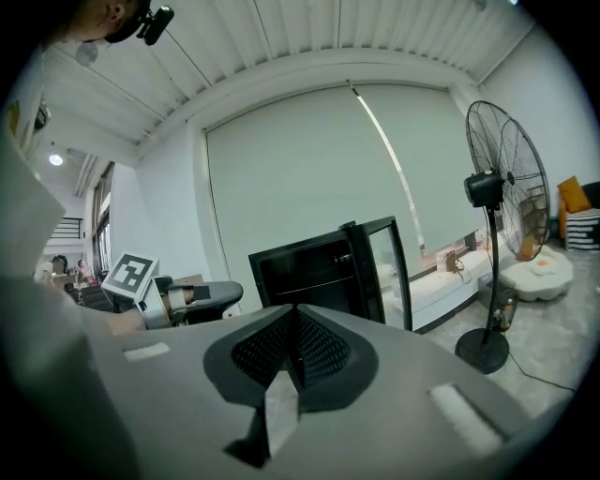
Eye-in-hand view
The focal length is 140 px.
**Question:** Which of the spot at (312, 170) and the spot at (378, 268) is at the greater distance from the camera?
A) the spot at (312, 170)
B) the spot at (378, 268)
**Answer:** A

**Question:** Work out how far the spot at (168, 239) is from the camera's viewpoint.
A) 107.2 cm
B) 324.8 cm
C) 186.6 cm
**Answer:** A

**Question:** Depth reading at the spot at (262, 247)?
A) 114.0 cm
B) 57.4 cm
**Answer:** A

**Question:** Which of the spot at (314, 229) or the spot at (260, 287) is the shorter distance from the camera?
A) the spot at (260, 287)
B) the spot at (314, 229)
**Answer:** A

